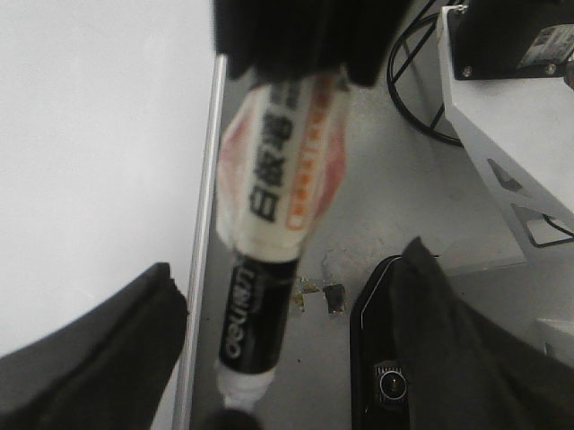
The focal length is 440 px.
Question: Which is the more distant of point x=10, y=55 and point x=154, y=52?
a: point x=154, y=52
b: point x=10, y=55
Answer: a

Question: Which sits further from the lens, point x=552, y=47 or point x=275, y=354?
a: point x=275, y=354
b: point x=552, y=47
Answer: b

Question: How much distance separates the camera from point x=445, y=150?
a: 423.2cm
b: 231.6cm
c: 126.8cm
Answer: c

